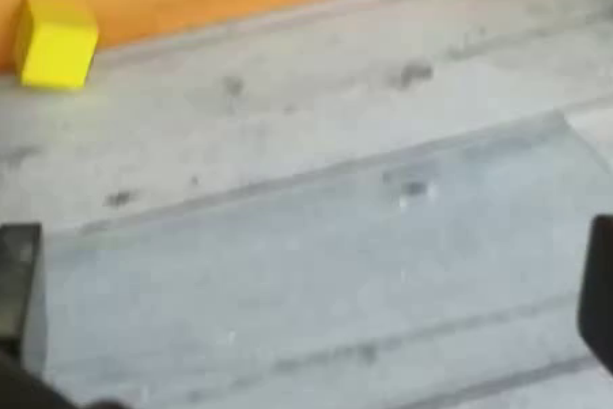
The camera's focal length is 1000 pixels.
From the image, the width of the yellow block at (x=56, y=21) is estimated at 4 centimeters.
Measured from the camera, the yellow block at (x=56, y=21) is 44 centimeters away.
